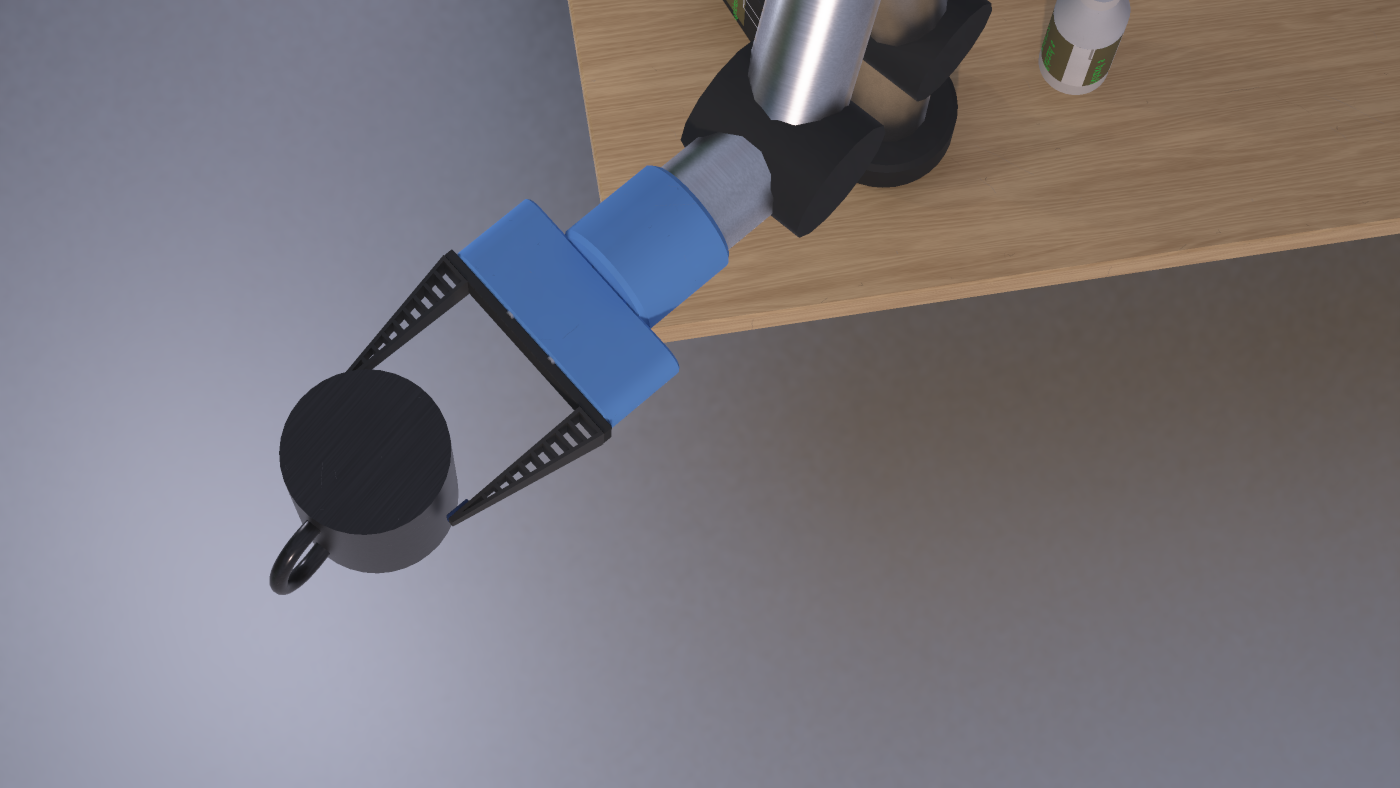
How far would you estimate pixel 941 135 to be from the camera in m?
1.817

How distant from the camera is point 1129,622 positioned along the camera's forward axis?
2474mm

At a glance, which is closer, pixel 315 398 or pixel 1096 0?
pixel 315 398

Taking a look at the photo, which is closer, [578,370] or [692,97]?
[578,370]

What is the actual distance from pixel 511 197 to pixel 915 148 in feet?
2.795

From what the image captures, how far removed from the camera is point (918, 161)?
1813 millimetres

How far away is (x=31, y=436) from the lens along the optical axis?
251.2cm

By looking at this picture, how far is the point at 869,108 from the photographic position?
5.813ft

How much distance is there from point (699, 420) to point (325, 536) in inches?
46.19

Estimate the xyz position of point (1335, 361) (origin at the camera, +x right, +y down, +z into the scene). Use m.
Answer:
(0.622, -0.032, 2.557)

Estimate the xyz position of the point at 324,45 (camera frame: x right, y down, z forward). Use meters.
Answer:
(-0.380, -0.353, 2.643)

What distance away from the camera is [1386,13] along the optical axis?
189.0 centimetres

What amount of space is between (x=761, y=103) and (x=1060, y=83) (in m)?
0.485

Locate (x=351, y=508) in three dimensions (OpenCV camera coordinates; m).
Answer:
(-0.180, 0.059, 1.347)

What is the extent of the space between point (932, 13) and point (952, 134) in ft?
0.736

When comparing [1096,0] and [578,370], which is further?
[1096,0]

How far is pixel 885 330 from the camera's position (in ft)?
8.398

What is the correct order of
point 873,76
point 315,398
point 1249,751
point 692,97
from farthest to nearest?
point 1249,751
point 692,97
point 873,76
point 315,398

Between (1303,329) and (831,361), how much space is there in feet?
1.530

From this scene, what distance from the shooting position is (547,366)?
4.633 feet

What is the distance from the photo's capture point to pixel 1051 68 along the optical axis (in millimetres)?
1847

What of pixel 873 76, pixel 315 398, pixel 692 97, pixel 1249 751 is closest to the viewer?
pixel 315 398

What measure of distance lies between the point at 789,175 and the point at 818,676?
3.599ft
